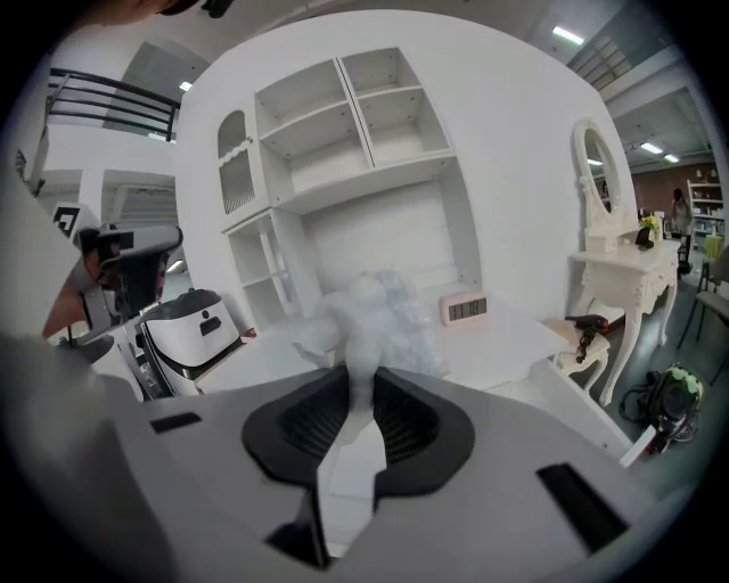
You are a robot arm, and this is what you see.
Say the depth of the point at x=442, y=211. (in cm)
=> 74.3cm
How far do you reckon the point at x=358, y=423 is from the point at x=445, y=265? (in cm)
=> 83.3cm
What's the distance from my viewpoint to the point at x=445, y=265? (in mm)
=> 800mm
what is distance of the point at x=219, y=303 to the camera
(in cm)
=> 95.0cm
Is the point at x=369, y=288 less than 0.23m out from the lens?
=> yes
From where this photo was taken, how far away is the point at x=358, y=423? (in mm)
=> 101mm
